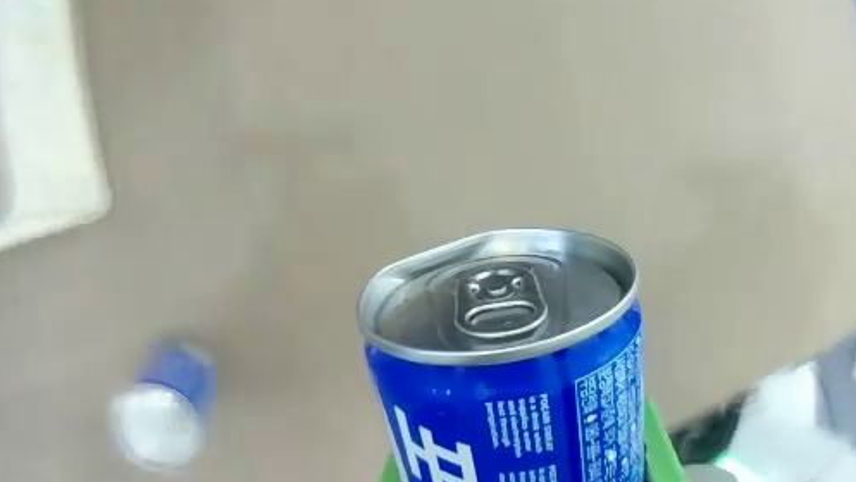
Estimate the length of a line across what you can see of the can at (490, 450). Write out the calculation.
Real size ≈ 4.3 cm
Opposite edges: (401, 468), (642, 420)
Apparent size = √((642 − 401)² + (468 − 420)²) = 246 px
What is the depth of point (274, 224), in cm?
44.7
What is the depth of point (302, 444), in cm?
47.2
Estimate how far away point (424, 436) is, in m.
0.098
